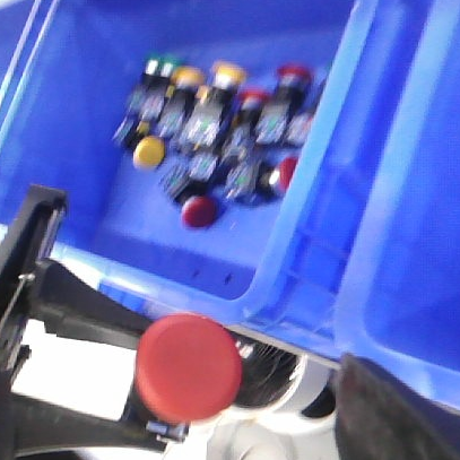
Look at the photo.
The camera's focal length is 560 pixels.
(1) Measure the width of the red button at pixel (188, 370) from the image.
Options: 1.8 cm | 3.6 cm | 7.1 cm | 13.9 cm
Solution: 3.6 cm
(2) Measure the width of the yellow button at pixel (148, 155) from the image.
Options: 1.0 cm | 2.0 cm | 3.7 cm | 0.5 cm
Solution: 3.7 cm
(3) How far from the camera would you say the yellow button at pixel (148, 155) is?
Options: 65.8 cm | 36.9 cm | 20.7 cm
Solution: 65.8 cm
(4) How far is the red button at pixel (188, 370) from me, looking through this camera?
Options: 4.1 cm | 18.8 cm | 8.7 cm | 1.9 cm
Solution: 18.8 cm
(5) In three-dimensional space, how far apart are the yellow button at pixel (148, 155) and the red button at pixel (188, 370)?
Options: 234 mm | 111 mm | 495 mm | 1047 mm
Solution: 495 mm
